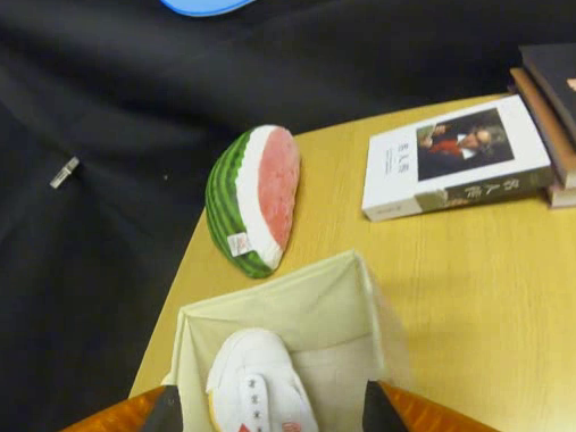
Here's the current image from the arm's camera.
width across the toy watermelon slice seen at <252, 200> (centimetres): 14.8
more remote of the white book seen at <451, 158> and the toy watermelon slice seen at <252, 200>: toy watermelon slice
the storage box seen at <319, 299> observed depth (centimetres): 34.0
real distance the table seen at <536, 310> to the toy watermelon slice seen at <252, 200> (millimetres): 420
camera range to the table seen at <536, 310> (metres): 0.338
